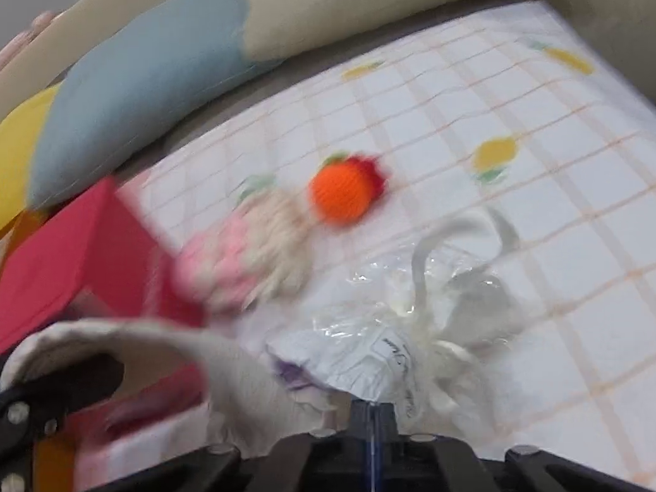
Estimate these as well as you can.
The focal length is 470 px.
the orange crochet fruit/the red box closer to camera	The red box.
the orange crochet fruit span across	5.7 cm.
